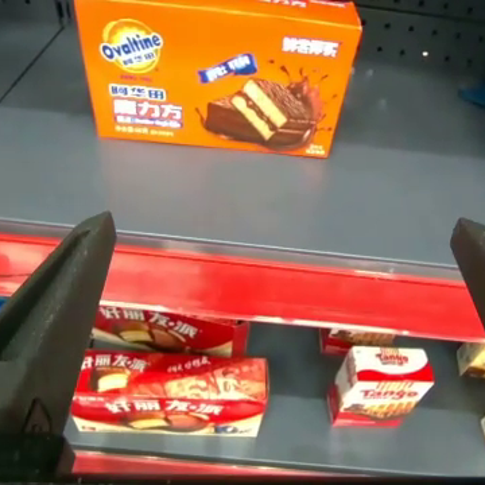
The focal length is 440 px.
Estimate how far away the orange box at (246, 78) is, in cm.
30.0
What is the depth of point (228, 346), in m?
0.603
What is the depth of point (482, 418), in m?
0.675
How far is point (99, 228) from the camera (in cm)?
11.1
